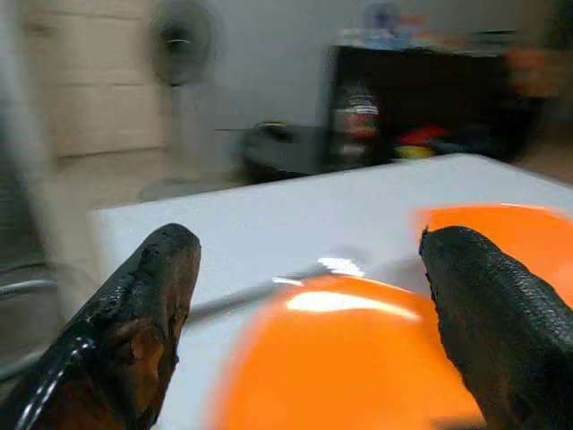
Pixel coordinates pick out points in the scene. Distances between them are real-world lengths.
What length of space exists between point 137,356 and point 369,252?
33.1cm

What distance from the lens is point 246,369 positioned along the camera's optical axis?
0.230 m

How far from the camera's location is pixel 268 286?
1.041ft

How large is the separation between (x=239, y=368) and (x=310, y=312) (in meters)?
0.072

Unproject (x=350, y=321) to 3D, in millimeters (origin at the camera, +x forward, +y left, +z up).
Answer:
(275, -48, -82)

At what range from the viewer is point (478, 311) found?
7.3cm

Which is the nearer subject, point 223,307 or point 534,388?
point 534,388

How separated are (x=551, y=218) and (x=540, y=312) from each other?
342 millimetres

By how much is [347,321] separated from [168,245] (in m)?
0.217

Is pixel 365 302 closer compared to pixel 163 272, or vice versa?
pixel 163 272

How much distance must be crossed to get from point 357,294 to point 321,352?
0.065 metres

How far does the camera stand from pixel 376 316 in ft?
0.920

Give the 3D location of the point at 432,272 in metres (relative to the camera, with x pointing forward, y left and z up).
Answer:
(0.095, -0.038, -0.016)

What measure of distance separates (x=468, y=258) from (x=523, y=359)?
0.023 metres

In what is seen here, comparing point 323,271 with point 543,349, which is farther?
point 323,271

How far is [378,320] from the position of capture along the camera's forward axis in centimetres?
27.7

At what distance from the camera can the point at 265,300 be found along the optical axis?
11.73 inches

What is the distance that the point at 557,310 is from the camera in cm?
6.1

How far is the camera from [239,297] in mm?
302

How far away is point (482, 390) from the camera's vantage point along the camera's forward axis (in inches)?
2.95

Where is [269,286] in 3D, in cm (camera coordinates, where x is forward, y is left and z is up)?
(31.7, 1.5, -6.4)
